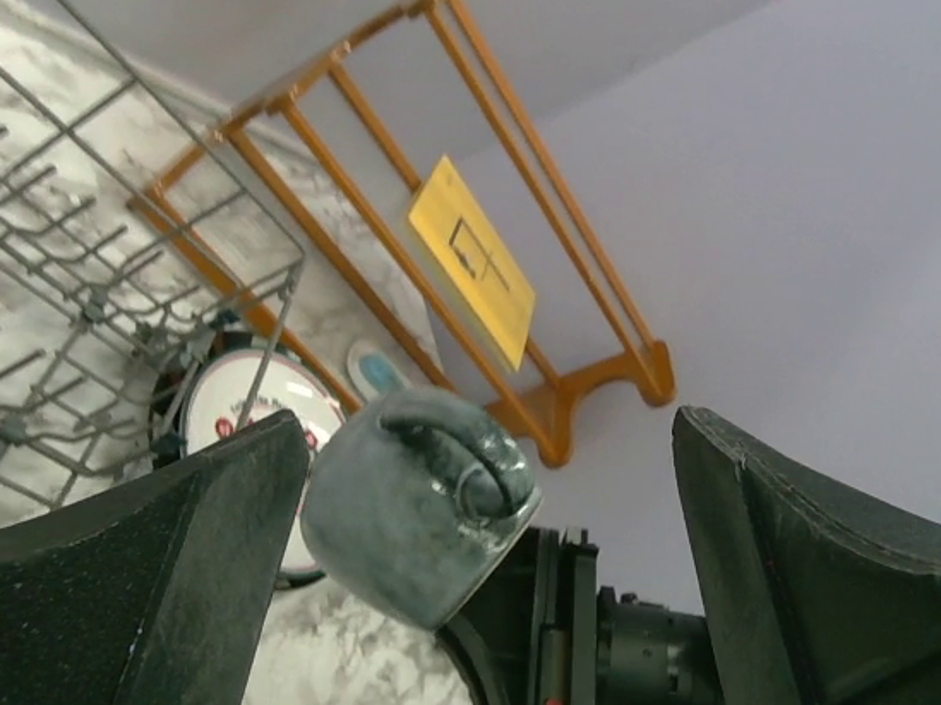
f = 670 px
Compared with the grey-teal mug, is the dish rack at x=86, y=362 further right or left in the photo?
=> left
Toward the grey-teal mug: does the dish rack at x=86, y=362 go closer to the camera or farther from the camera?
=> closer
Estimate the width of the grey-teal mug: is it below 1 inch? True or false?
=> false
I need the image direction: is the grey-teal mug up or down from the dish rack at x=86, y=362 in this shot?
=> down
